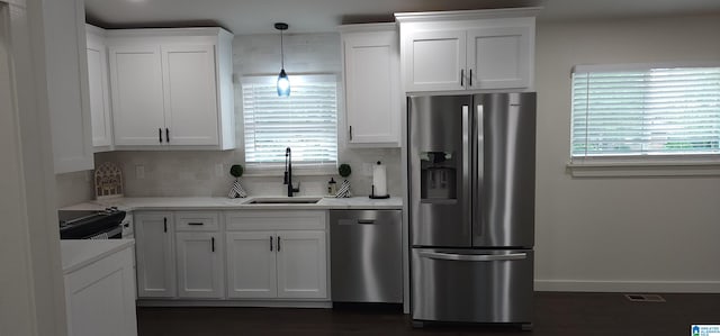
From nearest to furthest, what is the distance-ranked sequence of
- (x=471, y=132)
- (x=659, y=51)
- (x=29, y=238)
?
(x=29, y=238), (x=471, y=132), (x=659, y=51)

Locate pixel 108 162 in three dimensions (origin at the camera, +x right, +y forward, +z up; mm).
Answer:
(-2267, 4191, 51)

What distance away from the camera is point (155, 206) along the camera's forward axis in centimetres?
367

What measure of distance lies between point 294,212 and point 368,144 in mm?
800

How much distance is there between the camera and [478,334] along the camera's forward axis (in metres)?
3.23

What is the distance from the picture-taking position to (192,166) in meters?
4.22

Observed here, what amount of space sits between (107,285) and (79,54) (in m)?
1.07

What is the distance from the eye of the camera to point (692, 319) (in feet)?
11.1

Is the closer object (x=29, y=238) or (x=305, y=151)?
(x=29, y=238)

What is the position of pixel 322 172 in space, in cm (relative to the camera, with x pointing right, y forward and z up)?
(-34, 417, -4)

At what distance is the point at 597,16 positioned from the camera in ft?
12.2

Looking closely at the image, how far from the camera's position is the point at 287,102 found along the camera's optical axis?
4.18 m

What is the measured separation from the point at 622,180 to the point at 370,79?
230 cm

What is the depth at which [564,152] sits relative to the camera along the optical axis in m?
3.95

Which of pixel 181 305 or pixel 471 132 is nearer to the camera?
pixel 471 132

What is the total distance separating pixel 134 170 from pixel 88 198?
44 centimetres

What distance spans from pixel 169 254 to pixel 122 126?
1.14 meters

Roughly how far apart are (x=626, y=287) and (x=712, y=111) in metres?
1.61

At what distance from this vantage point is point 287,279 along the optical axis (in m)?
3.68

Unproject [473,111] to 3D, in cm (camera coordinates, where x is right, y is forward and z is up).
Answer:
(76, 314, 38)

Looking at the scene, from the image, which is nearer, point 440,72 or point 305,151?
point 440,72

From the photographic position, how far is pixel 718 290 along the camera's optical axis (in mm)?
3910

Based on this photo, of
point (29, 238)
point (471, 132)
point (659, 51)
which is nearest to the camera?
point (29, 238)
